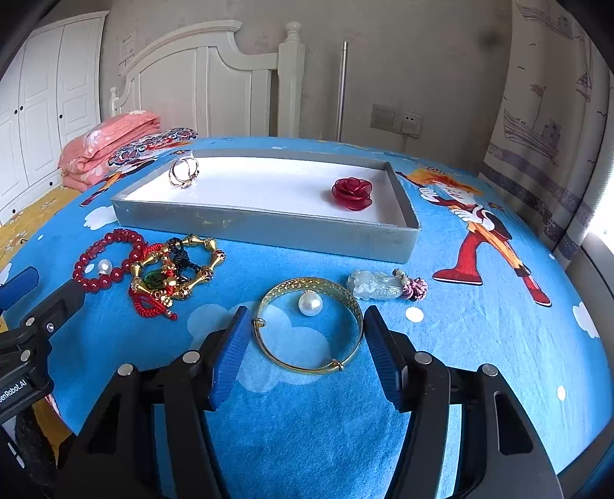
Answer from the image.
Q1. With the pearl in the right hand and the red rose near [352, 194] in the left, each pinched across its width, which hand has the smaller gap between its fingers, left arm or right arm?
A1. Right arm.

Q2. Rotate this image 180 degrees: would the pearl then appear lower than the red rose near [352, 194]?
A2. No.

Q3. Scanned at equal distance, which of the pearl or the red rose near [352, 194] would fill fewer pixels of a time-of-flight sensor's image?
A3. The pearl.

Q4. Imagine walking toward the camera from a point far beyond both objects along its line of sight. Which would you reach first, the red rose near [352, 194] or the pearl?
A4. The red rose.

